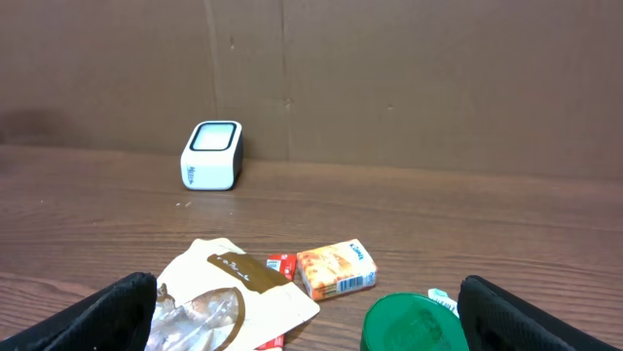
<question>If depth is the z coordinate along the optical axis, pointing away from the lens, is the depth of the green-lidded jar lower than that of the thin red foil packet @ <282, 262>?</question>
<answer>yes</answer>
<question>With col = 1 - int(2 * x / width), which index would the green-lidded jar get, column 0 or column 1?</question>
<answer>column 0</answer>
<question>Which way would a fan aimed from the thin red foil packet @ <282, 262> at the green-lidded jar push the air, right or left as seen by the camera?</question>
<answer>right</answer>
